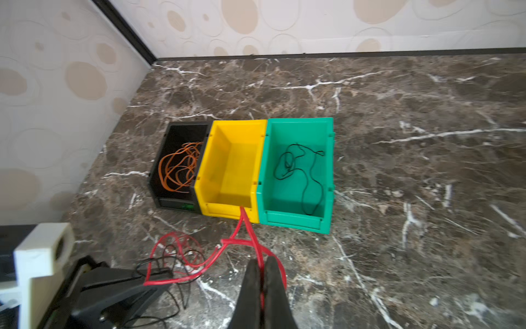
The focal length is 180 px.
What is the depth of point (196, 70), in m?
0.610
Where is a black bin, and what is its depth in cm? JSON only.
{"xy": [181, 133], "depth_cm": 44.9}
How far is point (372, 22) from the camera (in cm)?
42.6
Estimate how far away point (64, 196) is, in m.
0.569
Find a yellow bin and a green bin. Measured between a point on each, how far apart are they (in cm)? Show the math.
Yellow bin: pixel (231, 163), depth ≈ 43.0 cm
Green bin: pixel (296, 184), depth ≈ 37.1 cm
Offset in the image plane ≈ 14.8 cm
Depth offset = 43.0 - 37.1 = 5.9 cm
Total distance = √(offset in the image plane² + depth offset²) = √(14.8² + 5.9²) = 15.9 cm
